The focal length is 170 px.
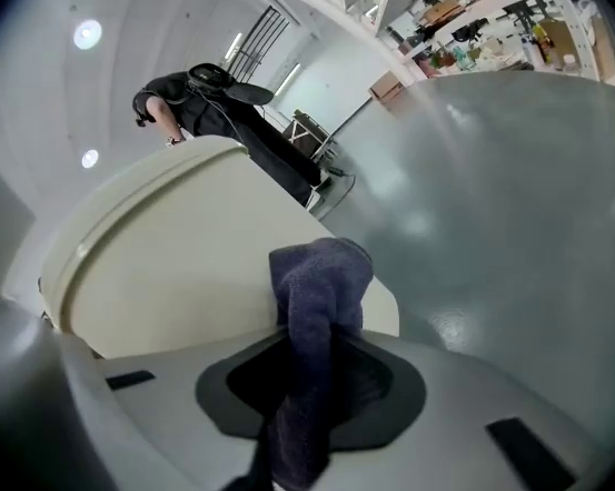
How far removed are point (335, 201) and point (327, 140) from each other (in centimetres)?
198.6

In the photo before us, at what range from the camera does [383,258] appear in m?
0.402

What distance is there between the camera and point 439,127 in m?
0.486

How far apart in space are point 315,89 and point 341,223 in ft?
17.780

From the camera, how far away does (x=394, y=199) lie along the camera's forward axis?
1.650 ft

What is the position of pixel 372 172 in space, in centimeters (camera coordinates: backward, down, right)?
(-76.8, -36.4, 32.1)

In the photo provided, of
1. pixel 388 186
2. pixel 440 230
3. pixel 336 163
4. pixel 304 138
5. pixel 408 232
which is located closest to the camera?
pixel 440 230

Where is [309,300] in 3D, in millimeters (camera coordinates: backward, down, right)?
(-90, 30, 1)

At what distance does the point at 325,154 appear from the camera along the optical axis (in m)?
2.038

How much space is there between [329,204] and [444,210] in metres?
0.713

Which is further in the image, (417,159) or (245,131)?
(245,131)

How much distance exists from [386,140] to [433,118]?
0.339 m

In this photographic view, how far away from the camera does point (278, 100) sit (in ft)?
13.897

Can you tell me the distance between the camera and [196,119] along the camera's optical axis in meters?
0.778

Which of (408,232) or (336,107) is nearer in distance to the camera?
(408,232)

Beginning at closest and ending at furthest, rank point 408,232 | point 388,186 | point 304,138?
1. point 408,232
2. point 388,186
3. point 304,138

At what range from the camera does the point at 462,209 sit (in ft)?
0.904

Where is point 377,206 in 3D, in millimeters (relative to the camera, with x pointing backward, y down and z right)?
(-561, -140, 249)

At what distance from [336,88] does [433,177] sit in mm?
5393

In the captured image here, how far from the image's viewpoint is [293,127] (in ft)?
6.799

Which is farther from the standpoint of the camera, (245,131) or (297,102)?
(297,102)

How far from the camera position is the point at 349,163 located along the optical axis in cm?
119.1

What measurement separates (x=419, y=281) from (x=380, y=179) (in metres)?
0.528
